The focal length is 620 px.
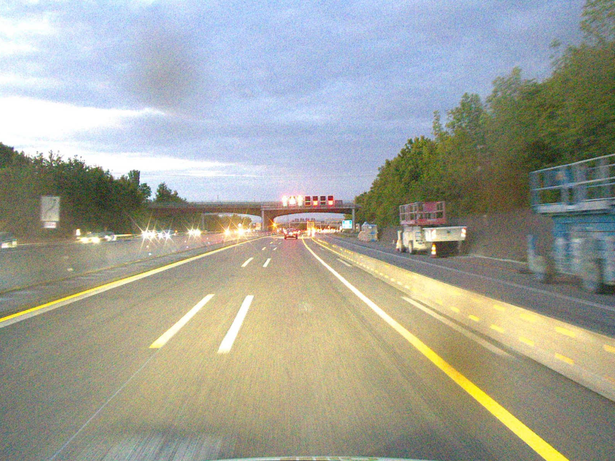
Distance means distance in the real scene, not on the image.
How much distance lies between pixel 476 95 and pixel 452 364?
45.8m

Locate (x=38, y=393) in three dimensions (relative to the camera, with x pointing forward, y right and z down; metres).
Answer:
(5.74, -2.50, 1.44)

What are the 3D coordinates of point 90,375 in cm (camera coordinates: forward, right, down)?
(647, -227, 145)

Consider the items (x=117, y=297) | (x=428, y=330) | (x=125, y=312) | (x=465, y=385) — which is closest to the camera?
(x=465, y=385)

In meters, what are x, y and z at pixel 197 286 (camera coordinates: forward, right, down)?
(16.20, -2.87, 1.40)

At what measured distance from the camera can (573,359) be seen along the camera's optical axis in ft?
21.0

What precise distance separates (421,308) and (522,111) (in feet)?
109

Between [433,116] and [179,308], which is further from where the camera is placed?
[433,116]

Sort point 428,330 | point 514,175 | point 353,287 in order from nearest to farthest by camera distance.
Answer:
point 428,330 < point 353,287 < point 514,175

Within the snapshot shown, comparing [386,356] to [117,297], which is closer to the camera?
[386,356]

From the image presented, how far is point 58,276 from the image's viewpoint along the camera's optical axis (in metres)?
16.4

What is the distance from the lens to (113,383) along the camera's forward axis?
20.0 feet

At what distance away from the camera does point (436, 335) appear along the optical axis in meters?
8.99

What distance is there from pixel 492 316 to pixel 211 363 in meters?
4.18

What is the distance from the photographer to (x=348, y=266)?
25.0 m

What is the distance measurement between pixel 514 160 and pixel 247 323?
2553 centimetres

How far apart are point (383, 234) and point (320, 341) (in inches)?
2316

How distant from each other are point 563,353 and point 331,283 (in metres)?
11.0

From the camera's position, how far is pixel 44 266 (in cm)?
1584

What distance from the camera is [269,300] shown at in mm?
13273

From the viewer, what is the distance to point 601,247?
1598 cm

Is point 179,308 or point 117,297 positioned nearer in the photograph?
point 179,308

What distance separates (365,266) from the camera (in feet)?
73.5
